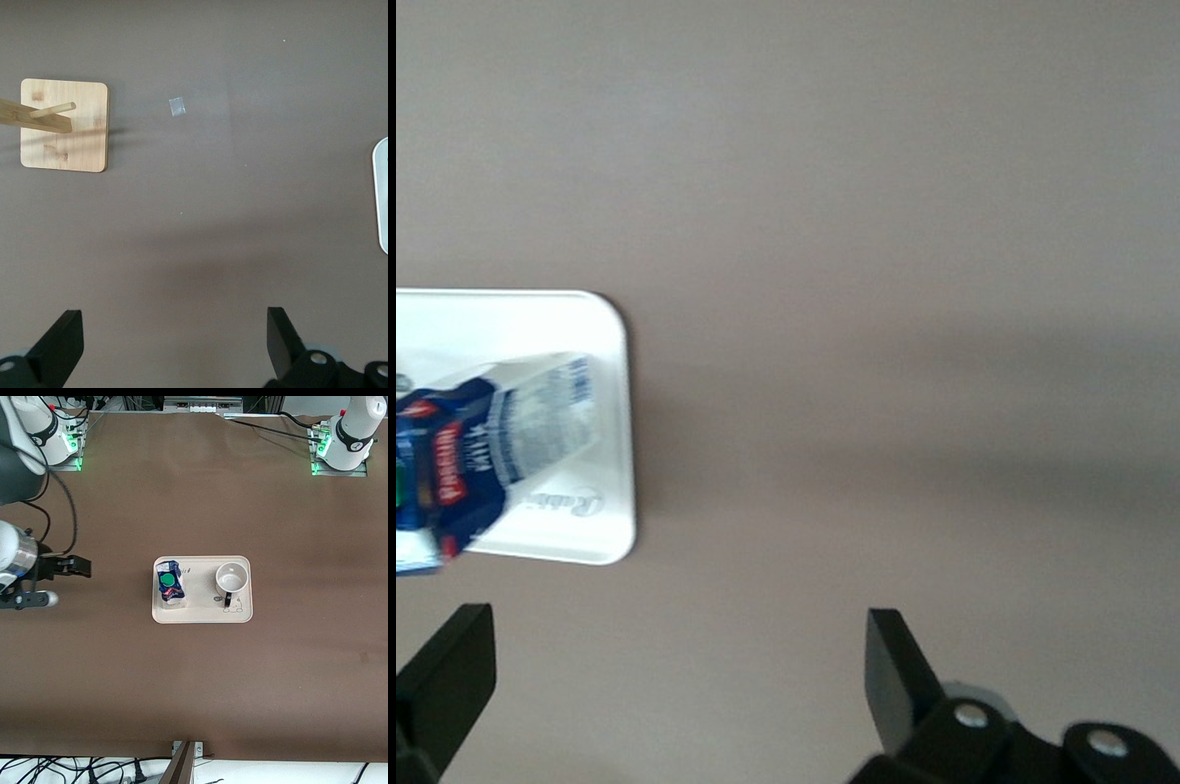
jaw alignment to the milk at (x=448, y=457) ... 13.5 cm to the left, then 0.7 cm up
